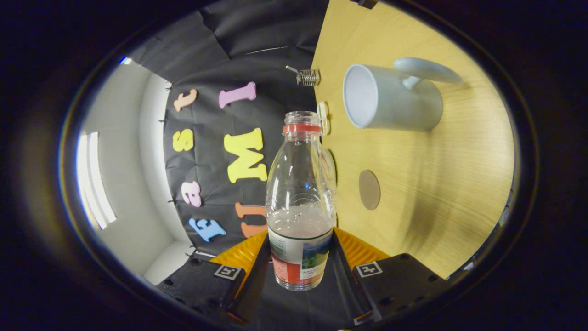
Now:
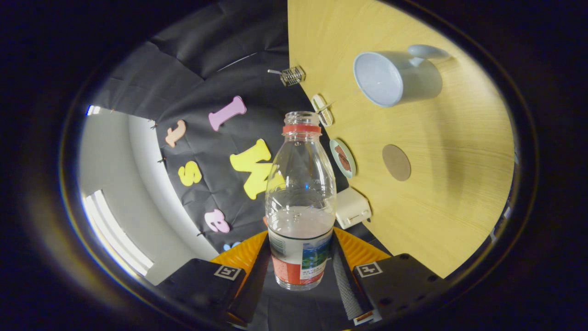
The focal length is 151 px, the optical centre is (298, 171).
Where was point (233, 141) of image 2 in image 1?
[233, 123]
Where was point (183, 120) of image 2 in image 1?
[196, 89]
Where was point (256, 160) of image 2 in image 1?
[248, 147]
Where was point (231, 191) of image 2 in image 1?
[215, 168]
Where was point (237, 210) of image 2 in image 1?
[214, 188]
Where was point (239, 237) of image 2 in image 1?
[207, 215]
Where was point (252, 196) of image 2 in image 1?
[232, 180]
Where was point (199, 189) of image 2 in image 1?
[186, 157]
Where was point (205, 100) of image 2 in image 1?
[223, 78]
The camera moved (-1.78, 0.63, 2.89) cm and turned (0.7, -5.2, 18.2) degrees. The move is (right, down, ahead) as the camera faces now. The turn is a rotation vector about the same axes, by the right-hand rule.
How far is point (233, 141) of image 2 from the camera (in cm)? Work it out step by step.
Match in image 1: (233, 123)
Lens distortion: too large to triangulate
Estimated depth ≈ 91.1 cm
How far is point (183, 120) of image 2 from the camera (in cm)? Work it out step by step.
Match in image 1: (196, 89)
Lens distortion: too large to triangulate
Estimated depth ≈ 88.0 cm
